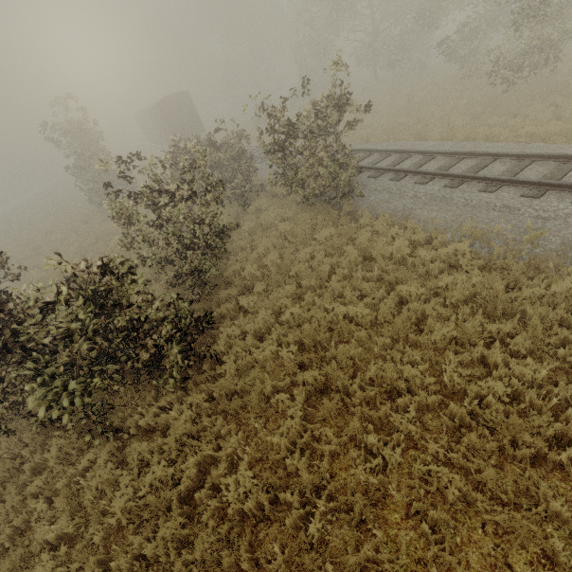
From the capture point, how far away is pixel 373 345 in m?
6.31

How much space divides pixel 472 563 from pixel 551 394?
2378 millimetres

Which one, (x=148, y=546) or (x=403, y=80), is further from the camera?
(x=403, y=80)

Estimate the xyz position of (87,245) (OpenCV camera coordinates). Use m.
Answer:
(-11.48, -2.32, 17.83)

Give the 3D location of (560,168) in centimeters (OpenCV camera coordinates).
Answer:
(712, -305, 777)

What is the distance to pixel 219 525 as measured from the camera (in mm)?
4644

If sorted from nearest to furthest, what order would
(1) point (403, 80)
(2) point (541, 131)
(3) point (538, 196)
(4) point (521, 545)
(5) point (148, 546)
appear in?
1. (4) point (521, 545)
2. (5) point (148, 546)
3. (3) point (538, 196)
4. (2) point (541, 131)
5. (1) point (403, 80)

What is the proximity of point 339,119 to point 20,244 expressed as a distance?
2631cm

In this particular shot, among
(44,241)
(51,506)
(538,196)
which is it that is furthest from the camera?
(44,241)

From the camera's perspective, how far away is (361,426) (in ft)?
15.2

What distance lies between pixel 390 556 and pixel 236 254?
922cm

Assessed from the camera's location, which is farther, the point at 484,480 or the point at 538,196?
the point at 538,196

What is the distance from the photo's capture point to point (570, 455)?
12.3ft

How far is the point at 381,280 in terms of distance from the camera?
780 centimetres

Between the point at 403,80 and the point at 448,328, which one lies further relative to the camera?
the point at 403,80

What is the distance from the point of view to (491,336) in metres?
5.58

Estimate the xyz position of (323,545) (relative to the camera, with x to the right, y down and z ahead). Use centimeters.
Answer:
(51, 351, 403)

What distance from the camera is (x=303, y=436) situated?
16.9 ft

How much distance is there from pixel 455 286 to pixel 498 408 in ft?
9.02

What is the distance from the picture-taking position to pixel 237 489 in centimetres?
479

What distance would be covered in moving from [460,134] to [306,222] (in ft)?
25.3

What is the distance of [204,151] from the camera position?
22.6 feet
